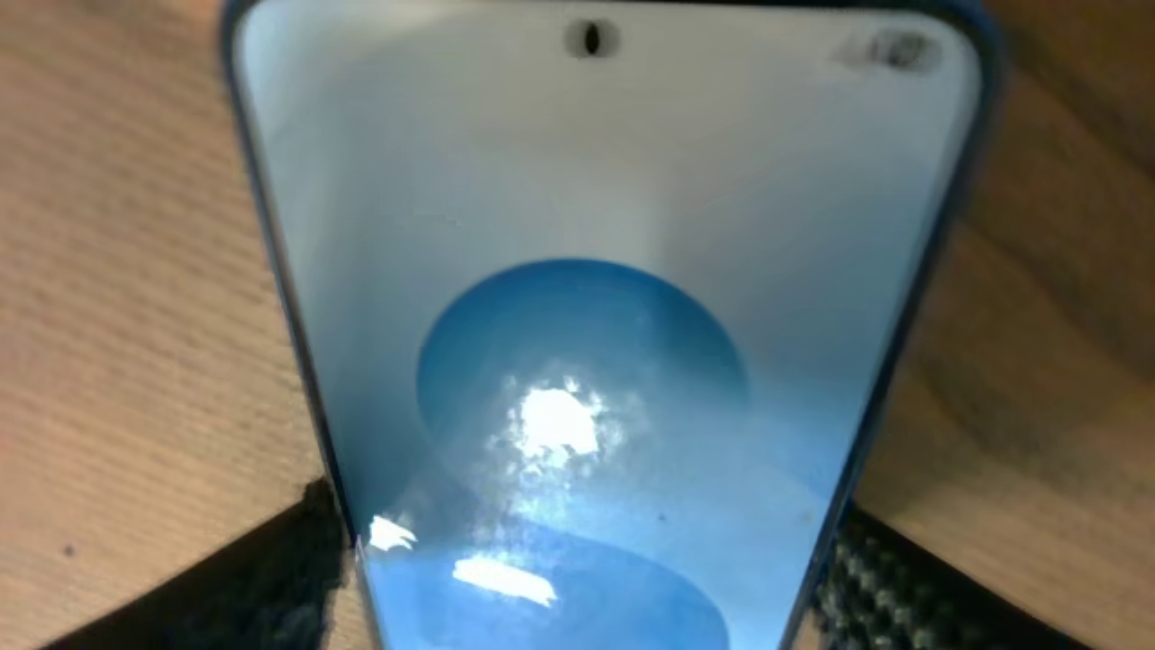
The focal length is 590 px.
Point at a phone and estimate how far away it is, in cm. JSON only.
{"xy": [607, 199], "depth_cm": 6.7}
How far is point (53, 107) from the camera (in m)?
0.074
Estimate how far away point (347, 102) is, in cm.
6.5
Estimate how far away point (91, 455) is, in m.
0.106
